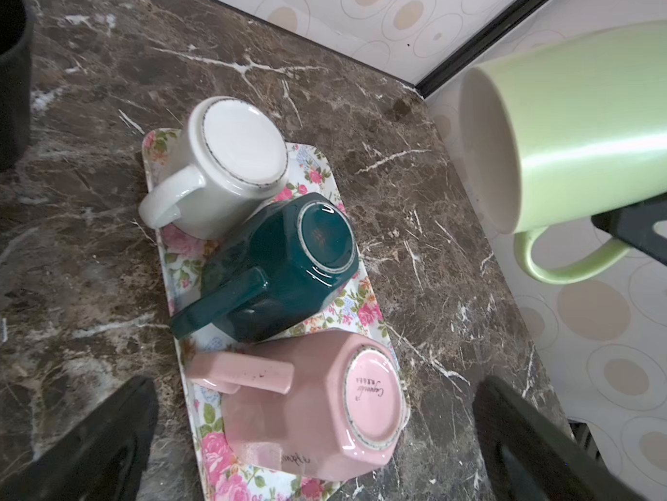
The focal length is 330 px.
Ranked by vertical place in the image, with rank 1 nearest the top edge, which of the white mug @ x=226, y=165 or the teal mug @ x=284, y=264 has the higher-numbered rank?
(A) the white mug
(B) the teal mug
(B) the teal mug
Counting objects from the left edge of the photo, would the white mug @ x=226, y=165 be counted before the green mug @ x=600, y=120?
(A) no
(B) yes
(B) yes
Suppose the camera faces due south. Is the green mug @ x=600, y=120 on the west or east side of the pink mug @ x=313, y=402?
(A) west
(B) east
(A) west
